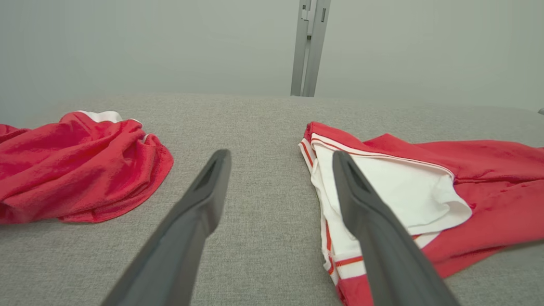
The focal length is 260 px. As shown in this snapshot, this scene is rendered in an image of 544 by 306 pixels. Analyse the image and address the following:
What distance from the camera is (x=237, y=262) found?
0.209m

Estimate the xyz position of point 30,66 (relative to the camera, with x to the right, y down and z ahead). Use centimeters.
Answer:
(-69.2, -24.7, 69.6)

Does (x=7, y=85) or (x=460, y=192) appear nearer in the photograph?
(x=460, y=192)

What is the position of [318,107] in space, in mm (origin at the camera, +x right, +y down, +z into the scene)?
(83, -81, 449)

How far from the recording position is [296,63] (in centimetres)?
76.8

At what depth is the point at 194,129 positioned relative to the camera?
0.356m

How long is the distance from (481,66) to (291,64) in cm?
64.3

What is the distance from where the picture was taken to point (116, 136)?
286 millimetres

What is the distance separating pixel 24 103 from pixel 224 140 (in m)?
0.828

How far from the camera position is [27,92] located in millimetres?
737

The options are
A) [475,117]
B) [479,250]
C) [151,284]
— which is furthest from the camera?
[475,117]

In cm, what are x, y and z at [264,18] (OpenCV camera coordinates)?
(-2.0, -37.2, 68.8)

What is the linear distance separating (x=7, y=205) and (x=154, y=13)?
62.6 centimetres

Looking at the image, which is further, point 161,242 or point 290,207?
point 290,207

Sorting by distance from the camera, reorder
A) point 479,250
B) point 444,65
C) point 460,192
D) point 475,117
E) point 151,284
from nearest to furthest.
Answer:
1. point 151,284
2. point 479,250
3. point 460,192
4. point 475,117
5. point 444,65

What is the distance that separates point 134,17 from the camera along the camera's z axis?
2.153ft

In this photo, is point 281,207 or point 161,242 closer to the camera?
point 161,242

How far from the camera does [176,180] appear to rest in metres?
0.272

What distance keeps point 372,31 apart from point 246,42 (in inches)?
14.39

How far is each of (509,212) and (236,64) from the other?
2.272 feet

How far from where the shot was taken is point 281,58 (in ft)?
2.476

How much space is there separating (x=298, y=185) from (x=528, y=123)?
0.530m

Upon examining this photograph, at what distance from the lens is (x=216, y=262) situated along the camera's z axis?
208 mm
